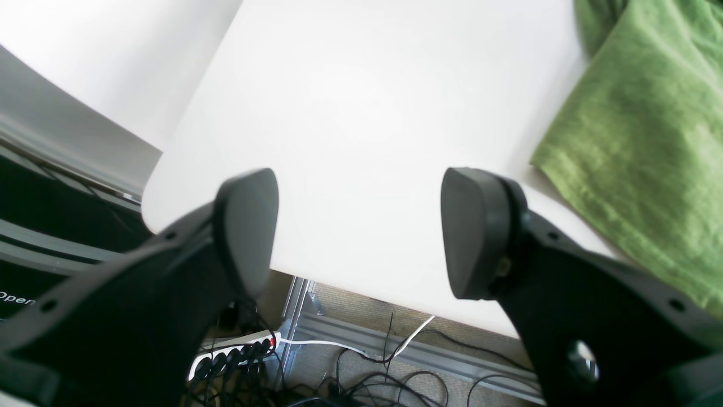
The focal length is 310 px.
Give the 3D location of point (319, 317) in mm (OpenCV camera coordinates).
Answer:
(-161, 370, 1025)

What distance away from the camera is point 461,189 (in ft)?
0.30

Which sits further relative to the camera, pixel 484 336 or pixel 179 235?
pixel 484 336

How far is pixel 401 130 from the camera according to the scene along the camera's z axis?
265mm

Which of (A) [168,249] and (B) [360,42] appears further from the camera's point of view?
(B) [360,42]

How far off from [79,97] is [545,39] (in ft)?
1.94

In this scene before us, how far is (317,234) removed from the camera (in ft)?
0.83

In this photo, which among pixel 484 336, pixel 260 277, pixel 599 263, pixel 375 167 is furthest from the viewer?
pixel 484 336

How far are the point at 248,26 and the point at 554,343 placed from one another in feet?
1.35

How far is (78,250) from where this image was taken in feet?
3.19

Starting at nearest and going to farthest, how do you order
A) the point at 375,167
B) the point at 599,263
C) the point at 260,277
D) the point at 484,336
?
the point at 599,263
the point at 260,277
the point at 375,167
the point at 484,336

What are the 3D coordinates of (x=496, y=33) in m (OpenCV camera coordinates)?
(0.115, -0.154, 0.271)

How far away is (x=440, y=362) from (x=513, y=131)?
2.717 ft

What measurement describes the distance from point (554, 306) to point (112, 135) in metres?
0.74

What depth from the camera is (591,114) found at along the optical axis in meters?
0.21

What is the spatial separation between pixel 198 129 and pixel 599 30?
0.38 m

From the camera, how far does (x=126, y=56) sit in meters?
0.46

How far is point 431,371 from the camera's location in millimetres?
885

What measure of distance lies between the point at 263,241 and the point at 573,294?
8.5cm

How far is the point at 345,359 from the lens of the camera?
971mm

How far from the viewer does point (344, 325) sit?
99.4cm

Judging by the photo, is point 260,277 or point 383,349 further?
point 383,349

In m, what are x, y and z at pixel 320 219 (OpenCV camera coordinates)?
(-0.039, 0.011, 0.257)
